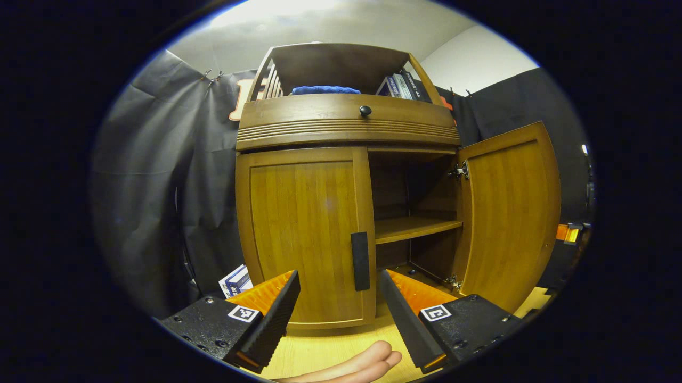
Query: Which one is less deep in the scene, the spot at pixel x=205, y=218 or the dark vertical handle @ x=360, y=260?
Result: the dark vertical handle @ x=360, y=260
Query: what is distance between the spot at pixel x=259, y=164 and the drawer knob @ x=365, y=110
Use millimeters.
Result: Around 245 mm, point to point.
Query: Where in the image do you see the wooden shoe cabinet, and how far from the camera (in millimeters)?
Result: x=346, y=125, 322 mm
